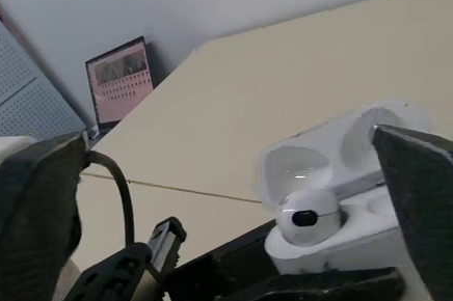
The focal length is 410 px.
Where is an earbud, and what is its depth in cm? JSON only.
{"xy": [310, 214], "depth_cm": 11.0}
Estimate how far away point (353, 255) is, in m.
0.104
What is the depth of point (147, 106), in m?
0.750
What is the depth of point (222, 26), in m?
0.827
